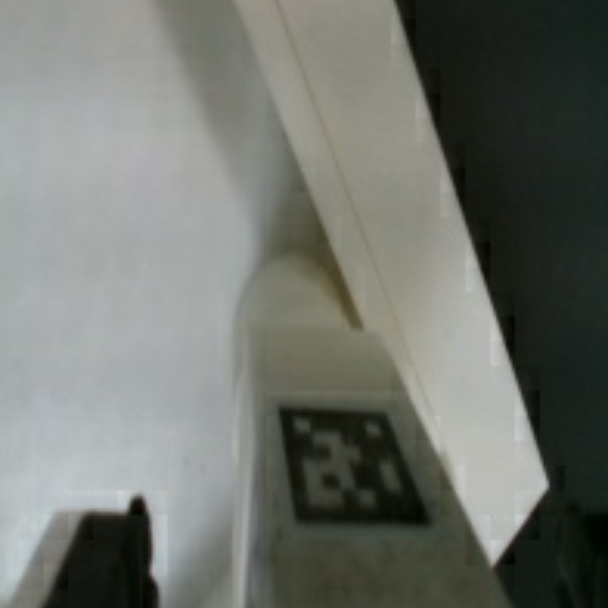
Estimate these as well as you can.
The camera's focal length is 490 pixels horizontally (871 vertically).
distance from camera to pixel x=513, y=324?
That's 14.9 cm.
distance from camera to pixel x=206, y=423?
That's 13.5 cm.
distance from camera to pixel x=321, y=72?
That's 9.9 cm.
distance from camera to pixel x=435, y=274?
That's 11.0 cm.
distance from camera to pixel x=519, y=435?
That's 12.2 cm.
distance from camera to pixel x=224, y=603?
That's 13.9 cm.
